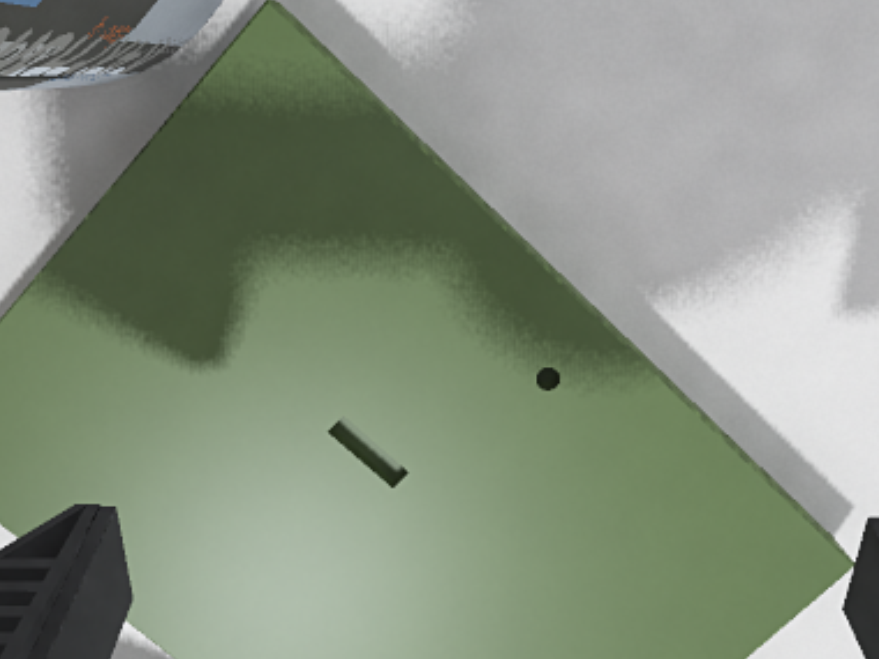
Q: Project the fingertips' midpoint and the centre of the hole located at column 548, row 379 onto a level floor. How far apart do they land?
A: 0.018 meters
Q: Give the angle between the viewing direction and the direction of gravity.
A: 14 deg
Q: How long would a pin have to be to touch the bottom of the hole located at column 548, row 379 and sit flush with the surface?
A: 0.005 meters
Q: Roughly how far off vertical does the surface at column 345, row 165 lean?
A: 90 deg
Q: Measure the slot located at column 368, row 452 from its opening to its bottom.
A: 0.004 meters
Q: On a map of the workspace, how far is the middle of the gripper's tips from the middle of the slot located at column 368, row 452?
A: 0.020 meters
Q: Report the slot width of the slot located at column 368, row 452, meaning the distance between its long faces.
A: 0.004 meters
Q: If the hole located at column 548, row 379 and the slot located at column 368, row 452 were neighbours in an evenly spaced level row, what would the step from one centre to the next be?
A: 0.035 meters
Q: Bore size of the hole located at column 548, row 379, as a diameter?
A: 0.004 meters
